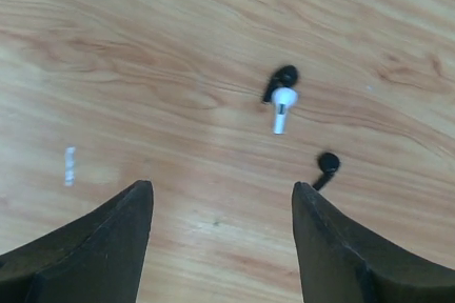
How far does the white earbud located at x=285, y=97 sit from the gripper fingertips, in m?

0.149 m

